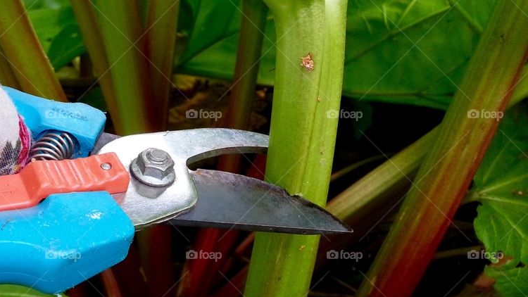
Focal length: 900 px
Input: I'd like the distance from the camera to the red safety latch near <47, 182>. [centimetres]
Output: Approximately 26.7 cm.
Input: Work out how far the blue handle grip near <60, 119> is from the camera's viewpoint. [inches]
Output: Approximately 11.9 in.
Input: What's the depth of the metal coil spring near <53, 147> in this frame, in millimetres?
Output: Approximately 295 mm.
